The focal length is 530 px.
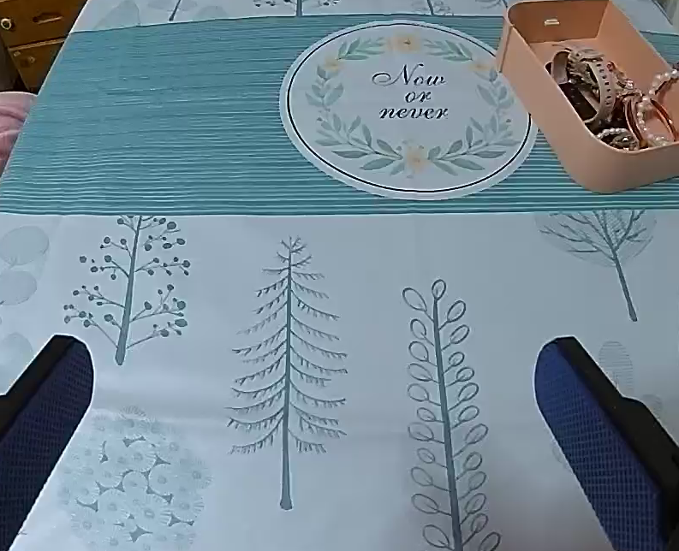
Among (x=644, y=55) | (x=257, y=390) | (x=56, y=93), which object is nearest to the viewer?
(x=257, y=390)

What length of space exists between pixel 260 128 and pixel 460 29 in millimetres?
215

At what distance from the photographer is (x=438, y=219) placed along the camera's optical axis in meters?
0.336

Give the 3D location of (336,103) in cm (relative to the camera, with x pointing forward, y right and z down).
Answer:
(38.8, -0.1, -13.1)

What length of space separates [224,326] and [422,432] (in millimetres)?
127

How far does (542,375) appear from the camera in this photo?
0.375 ft

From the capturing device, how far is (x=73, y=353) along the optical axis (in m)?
0.100

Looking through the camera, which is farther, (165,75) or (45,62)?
(45,62)

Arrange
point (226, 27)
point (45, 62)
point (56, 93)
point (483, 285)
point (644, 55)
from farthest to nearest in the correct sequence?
point (45, 62), point (226, 27), point (56, 93), point (644, 55), point (483, 285)

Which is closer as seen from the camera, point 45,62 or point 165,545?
point 165,545

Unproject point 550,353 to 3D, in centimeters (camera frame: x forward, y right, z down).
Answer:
(10.9, 4.6, 1.8)

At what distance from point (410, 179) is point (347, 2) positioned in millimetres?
228

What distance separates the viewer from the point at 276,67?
1.354 ft

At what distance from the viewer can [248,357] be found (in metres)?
0.293

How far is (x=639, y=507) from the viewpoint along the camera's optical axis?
0.232 ft

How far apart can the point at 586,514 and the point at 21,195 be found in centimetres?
43.4

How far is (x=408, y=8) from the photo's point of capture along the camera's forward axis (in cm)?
45.3

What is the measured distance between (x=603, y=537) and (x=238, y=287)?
0.851 feet

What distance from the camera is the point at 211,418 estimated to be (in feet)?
0.903

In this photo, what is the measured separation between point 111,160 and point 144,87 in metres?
0.083

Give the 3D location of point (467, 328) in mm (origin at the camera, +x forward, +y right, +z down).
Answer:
(300, 74, 32)

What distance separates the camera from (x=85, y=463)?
0.259 m
